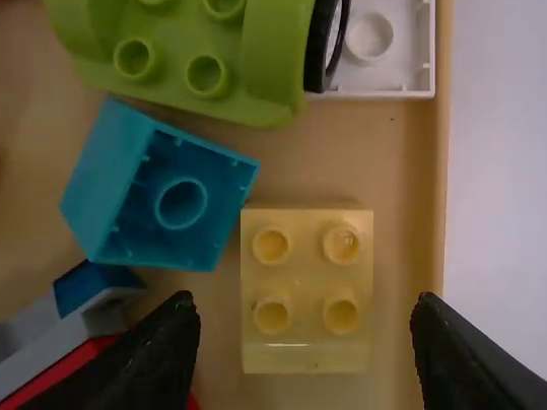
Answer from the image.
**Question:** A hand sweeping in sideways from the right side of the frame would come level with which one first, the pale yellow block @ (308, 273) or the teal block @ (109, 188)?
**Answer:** the pale yellow block

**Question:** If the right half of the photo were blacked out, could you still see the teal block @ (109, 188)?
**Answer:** yes

